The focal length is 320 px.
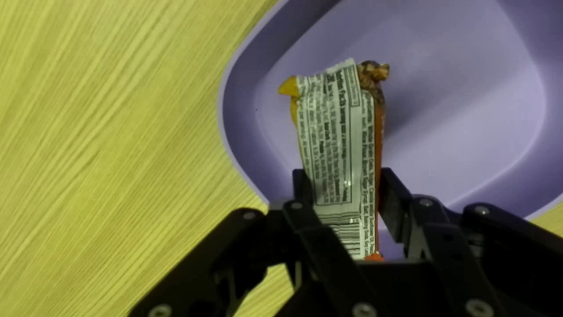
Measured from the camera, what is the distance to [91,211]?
0.28 m

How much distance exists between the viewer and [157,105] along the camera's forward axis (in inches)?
8.94

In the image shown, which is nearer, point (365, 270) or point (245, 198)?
point (365, 270)

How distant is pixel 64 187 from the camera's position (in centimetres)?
27.1

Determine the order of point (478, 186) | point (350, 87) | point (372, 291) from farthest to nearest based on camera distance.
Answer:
point (478, 186), point (350, 87), point (372, 291)

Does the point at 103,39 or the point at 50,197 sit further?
the point at 50,197

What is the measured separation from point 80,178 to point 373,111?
241 mm

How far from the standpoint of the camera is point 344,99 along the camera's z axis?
14.8 centimetres

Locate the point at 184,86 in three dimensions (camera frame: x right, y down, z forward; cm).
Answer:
(-6.7, -4.9, 21.8)

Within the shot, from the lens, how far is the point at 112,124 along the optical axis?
238 mm

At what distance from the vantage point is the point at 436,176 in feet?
0.71

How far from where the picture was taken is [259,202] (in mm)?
247

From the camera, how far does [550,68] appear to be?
176mm

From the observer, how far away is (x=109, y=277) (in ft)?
1.01

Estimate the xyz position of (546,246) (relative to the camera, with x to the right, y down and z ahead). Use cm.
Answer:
(8.2, 2.8, 10.2)

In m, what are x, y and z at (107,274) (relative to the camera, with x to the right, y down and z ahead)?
(-0.168, 0.110, 0.307)

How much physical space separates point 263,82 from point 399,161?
104 millimetres

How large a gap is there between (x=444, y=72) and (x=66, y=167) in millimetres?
286

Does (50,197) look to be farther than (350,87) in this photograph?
Yes

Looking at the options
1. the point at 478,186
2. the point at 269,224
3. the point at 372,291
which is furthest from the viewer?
the point at 478,186

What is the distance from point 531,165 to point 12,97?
0.36m

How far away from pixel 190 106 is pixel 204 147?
0.03m

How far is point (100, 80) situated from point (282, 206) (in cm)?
17.5
